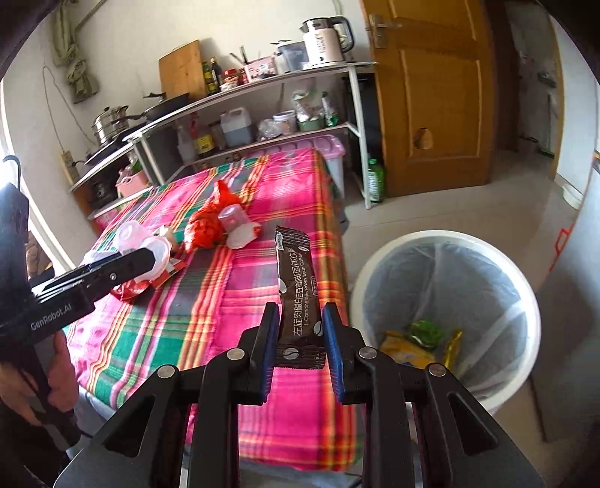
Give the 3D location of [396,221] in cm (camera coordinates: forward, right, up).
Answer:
(104.9, 47.9, 15.3)

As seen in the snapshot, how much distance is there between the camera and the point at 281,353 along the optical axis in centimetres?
10.3

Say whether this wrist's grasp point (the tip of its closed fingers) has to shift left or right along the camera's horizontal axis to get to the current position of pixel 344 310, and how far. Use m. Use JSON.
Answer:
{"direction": "right", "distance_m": 0.039}

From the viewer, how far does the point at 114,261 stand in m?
0.126

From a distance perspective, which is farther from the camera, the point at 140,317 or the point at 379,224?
the point at 379,224

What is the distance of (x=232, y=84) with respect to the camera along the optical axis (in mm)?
938

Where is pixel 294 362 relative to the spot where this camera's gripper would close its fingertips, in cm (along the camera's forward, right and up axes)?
(-2.4, -0.3, -1.7)

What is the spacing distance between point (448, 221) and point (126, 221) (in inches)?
50.93

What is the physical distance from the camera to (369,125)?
3.322ft

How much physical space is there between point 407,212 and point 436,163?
353 mm

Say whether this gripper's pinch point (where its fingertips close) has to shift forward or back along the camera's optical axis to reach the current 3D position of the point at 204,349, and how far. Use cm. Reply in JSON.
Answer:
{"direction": "forward", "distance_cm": 5.2}

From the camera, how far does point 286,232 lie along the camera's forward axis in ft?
0.527

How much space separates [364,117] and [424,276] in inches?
40.71

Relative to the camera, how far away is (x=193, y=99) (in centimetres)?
100.6

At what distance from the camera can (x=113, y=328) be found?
220 millimetres

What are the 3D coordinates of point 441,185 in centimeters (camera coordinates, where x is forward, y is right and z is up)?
(112.7, 84.1, 39.6)

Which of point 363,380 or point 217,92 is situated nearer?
point 363,380

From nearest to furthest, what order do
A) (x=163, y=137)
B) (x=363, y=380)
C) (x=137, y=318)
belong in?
(x=363, y=380), (x=137, y=318), (x=163, y=137)

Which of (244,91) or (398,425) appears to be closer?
(398,425)

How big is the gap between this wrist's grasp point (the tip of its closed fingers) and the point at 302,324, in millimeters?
16

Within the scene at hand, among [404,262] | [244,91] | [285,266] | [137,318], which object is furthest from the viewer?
[244,91]

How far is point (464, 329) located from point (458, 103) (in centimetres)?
118.2

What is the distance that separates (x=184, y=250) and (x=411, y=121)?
44.55 inches

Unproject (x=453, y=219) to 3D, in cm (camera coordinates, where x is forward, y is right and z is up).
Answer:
(96.8, 78.3, 16.6)

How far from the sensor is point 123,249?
144mm

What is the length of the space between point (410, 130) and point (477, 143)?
495mm

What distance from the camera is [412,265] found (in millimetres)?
308
